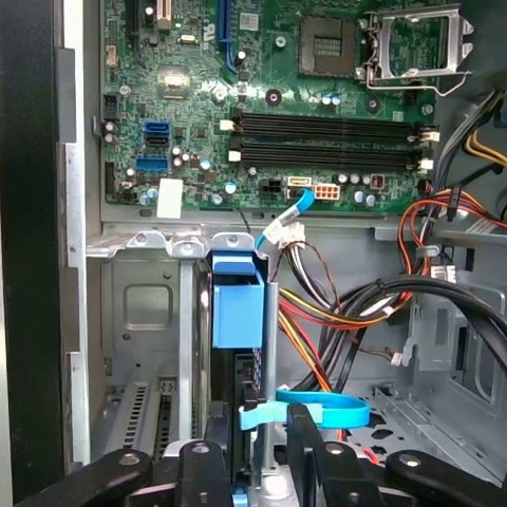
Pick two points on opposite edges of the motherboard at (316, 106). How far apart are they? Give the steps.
True span ≈ 24.5 cm
Opposite edges: (102, 105), (433, 107)
Span in pixels = √((433 − 102)² + (107 − 105)²) = 331 px
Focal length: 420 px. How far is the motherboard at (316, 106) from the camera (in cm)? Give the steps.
Depth = focal length × true span ÷ span in pixels = 420 × 24.5 ÷ 331 = 31.1 cm
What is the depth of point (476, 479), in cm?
9.8
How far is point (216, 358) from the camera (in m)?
0.180
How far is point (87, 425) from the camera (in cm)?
16.2
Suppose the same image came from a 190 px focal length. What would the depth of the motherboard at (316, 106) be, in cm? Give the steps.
Depth = focal length × true span ÷ span in pixels = 190 × 24.5 ÷ 331 = 14.1 cm
